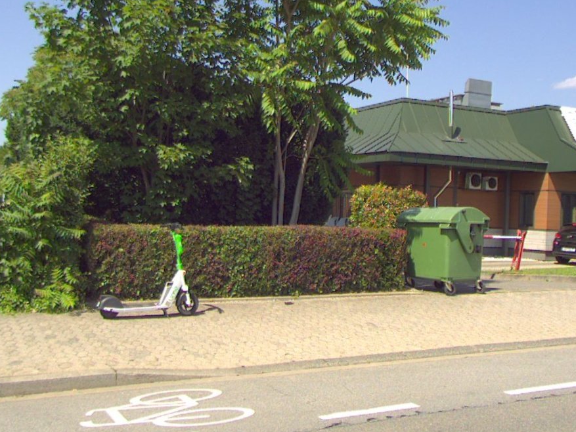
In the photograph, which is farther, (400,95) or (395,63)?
(400,95)

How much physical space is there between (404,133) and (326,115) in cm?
1137

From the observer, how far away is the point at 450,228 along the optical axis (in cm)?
1096

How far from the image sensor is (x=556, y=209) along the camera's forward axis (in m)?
24.6

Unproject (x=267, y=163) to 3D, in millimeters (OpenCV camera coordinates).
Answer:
(-407, -979, 12583)

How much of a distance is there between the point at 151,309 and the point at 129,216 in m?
2.41

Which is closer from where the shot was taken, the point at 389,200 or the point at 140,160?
the point at 140,160

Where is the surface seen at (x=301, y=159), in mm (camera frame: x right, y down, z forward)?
(227, -994, 11941)

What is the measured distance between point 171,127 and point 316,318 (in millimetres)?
4064

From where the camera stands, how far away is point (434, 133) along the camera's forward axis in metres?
22.4

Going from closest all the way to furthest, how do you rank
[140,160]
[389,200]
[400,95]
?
1. [140,160]
2. [389,200]
3. [400,95]

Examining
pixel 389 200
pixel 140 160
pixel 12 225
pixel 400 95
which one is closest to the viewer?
pixel 12 225

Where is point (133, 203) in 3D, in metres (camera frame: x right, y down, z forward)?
(-2.46, -0.18, 10.13)

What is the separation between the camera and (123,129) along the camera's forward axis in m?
10.3

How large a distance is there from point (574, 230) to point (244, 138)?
48.1ft

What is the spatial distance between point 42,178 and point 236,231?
2.85 m

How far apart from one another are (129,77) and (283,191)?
358 centimetres

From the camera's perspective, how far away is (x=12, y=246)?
8209mm

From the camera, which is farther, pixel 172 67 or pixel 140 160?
pixel 140 160

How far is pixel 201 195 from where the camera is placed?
38.0ft

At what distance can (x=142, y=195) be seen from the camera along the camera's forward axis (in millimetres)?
10254

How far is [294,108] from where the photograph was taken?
12190mm

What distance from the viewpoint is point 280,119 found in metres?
12.2
